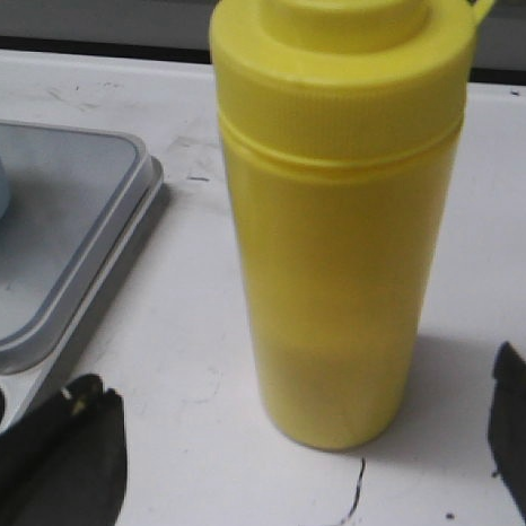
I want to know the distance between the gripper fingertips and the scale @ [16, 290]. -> 177 millimeters
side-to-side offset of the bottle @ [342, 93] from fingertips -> Right 7 millimeters
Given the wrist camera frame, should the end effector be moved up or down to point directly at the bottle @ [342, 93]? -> Up
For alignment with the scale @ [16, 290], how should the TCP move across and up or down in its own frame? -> Left 124 millimeters, down 28 millimeters
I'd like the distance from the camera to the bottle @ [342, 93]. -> 111 millimeters
